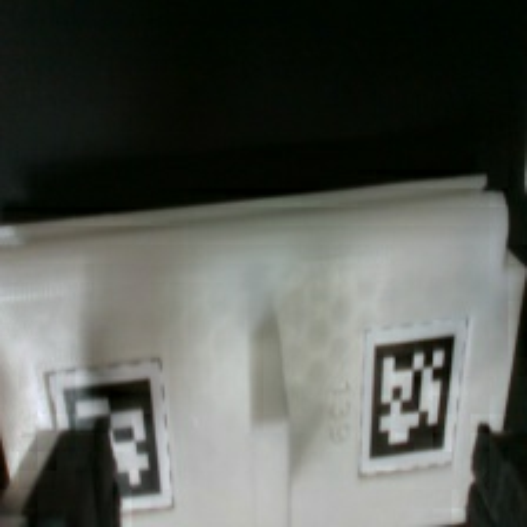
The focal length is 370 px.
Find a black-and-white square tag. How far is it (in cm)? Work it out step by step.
Location: (412, 375)
Edge pixels: (365, 394), (457, 397)
Size in the image = sqrt((457 - 365)**2 + (397 - 394)**2) = 92 px
True size ~ 2.3 cm
Depth = focal length * true size / size in the image = 370 * 2.3 / 92 = 9.2 cm
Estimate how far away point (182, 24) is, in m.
0.082
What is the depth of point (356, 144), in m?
0.091
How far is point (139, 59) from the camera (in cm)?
8.3
